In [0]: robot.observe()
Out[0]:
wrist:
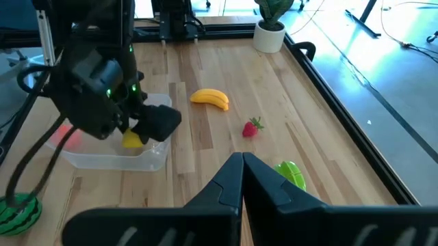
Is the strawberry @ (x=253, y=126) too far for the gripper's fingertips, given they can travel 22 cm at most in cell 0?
yes
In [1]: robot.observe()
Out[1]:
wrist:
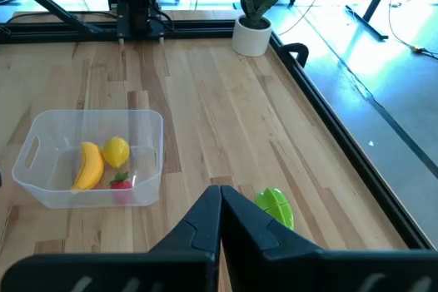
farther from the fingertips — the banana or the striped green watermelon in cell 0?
the banana
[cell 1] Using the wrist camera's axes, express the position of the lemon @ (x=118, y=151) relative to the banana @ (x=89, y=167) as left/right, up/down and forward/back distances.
right: 4.0 cm, up: 2.5 cm and forward: 1.7 cm
